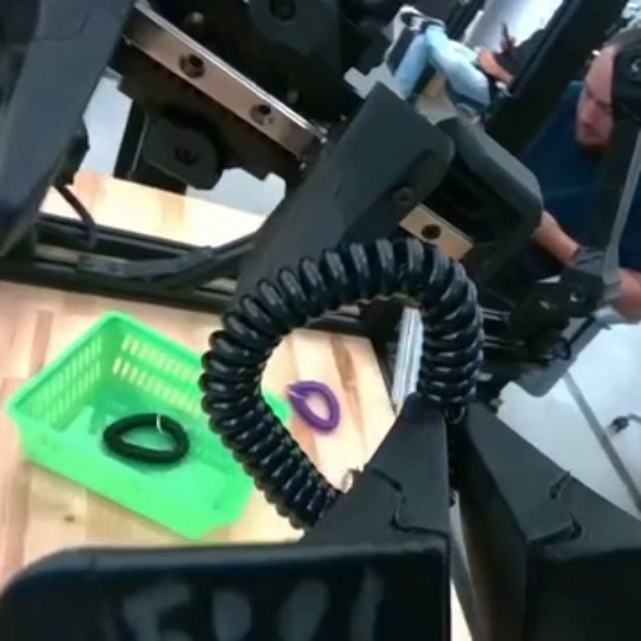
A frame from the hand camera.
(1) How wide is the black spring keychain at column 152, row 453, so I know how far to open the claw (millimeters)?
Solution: 37 mm
